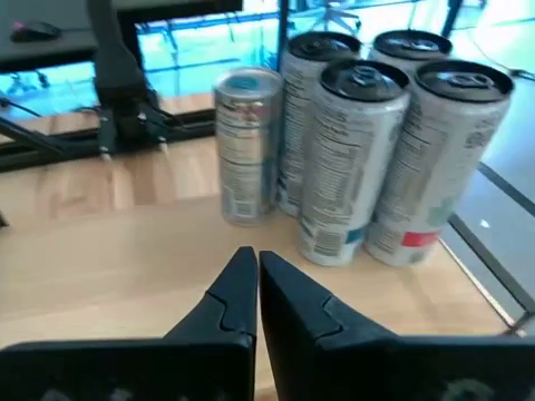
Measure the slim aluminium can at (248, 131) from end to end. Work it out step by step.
Actual span ~ 13.6 cm
Edges: (248, 67), (248, 224)
Span in pixels = 224 - 67 = 157 px
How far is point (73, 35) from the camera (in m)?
0.961
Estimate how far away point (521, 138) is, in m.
2.107
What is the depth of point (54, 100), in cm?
258.3
